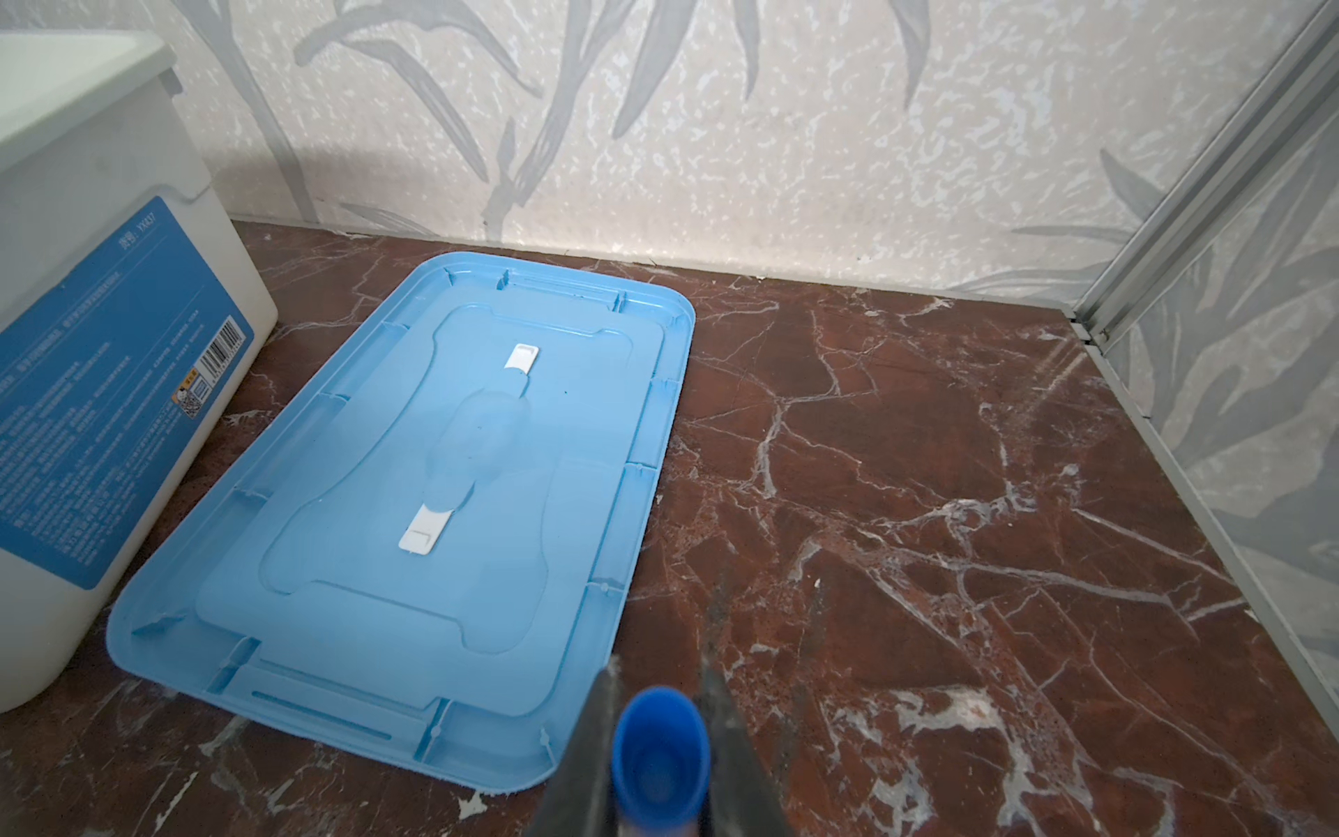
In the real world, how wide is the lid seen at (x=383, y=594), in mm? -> 248 millimetres
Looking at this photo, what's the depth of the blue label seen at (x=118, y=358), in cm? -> 24.9 centimetres
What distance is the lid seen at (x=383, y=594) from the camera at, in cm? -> 25.1 centimetres
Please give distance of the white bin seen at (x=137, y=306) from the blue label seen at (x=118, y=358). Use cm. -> 3.0 centimetres
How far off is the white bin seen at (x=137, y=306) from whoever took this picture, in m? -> 0.259 metres
